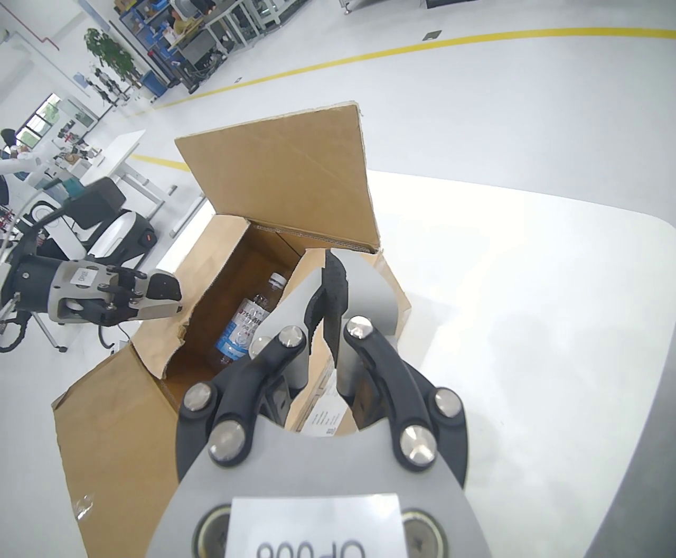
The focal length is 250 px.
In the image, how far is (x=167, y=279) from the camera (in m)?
0.327

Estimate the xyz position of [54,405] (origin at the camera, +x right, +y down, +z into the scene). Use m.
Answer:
(-0.352, 0.174, 0.303)

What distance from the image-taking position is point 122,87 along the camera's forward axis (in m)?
4.919

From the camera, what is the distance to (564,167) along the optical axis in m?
0.944

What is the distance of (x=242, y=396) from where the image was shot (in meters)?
0.067

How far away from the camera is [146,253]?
214.0 cm

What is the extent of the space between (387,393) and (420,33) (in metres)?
2.736

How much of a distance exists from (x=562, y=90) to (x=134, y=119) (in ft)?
21.283

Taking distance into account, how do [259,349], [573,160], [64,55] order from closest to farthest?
[259,349], [573,160], [64,55]

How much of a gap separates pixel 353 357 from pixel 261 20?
5561mm

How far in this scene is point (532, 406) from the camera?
0.250 m

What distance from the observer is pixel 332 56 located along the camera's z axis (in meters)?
2.362

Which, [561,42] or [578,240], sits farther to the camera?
[561,42]

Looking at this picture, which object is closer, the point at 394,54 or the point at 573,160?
the point at 573,160

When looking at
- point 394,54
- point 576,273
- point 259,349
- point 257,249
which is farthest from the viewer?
point 394,54

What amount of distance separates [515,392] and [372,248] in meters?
0.227

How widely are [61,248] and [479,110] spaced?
9.504 ft

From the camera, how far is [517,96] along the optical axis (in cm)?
119.3

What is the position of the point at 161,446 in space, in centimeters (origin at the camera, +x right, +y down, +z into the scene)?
(-15.9, 17.0, 23.7)

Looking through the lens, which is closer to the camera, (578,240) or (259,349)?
(259,349)

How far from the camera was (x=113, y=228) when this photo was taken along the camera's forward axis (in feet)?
6.600

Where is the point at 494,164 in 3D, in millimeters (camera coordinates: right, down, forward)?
(761, -480, 1093)

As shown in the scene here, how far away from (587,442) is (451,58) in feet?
7.035
